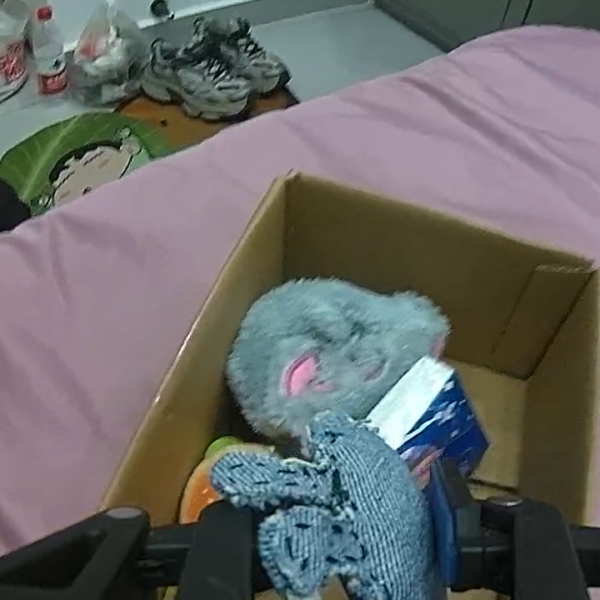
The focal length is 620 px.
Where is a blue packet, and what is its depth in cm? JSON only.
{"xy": [441, 427], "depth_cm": 23.8}
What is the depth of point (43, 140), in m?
1.02
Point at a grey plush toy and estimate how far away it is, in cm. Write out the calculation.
Pixel: (332, 352)
Edge pixels: (242, 415), (391, 292)
Size in the image = sqrt((391 - 242)^2 + (415 - 292)^2) = 193 px
Physical size ≈ 8.4 cm
Depth = focal length * physical size / size in the image = 620 * 8.4 / 193 = 27.0 cm
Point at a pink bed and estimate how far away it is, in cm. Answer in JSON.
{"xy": [474, 144], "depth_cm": 46.1}
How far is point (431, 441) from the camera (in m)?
0.24
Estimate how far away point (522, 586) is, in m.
0.08
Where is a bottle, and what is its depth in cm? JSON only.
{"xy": [51, 52], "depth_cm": 101.7}
